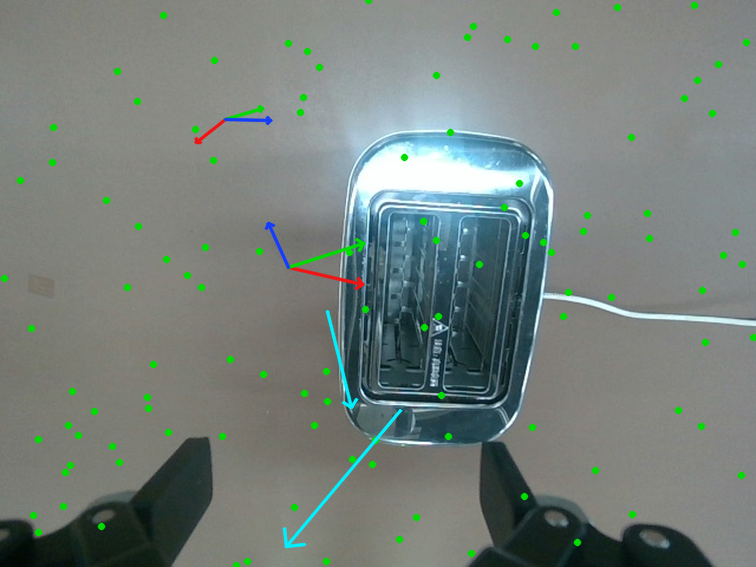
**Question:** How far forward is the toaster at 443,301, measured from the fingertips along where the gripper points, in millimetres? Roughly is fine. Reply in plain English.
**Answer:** In the gripper's forward direction, the gap from the tips to the toaster at 443,301 measures 187mm.

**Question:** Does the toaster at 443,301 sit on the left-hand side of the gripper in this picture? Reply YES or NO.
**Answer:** NO.

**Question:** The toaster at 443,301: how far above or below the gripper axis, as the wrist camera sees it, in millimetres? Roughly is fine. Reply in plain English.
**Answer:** The tool-frame vertical offset from the gripper line to the toaster at 443,301 comes out to 26mm up.

